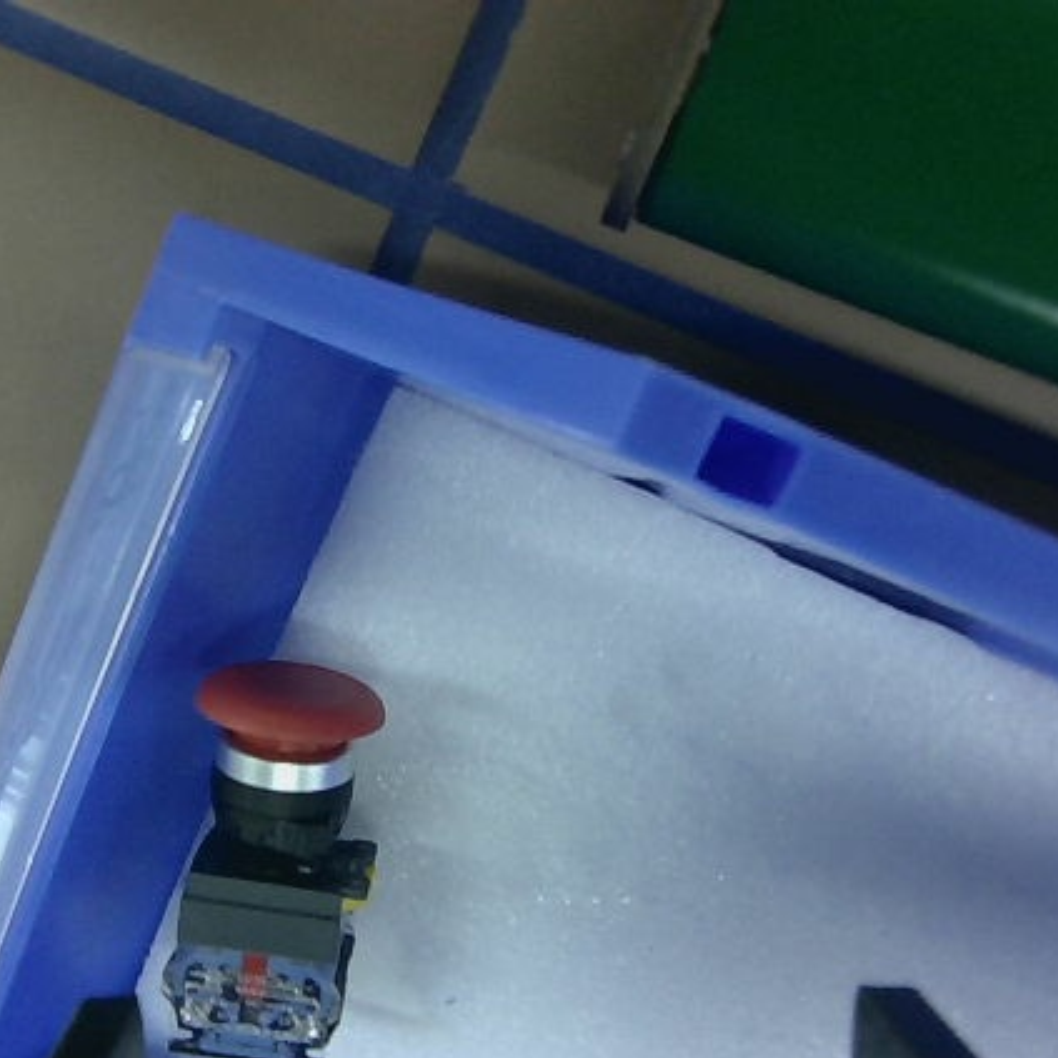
The estimate for the length of the red-capped button is 3.7 centimeters.
The depth at the red-capped button is 22.8 centimeters.
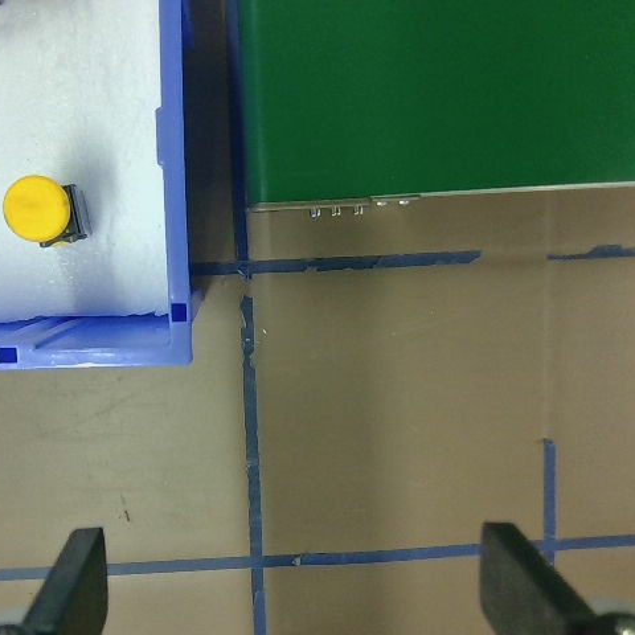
The depth at the yellow button is 36.1 centimeters.
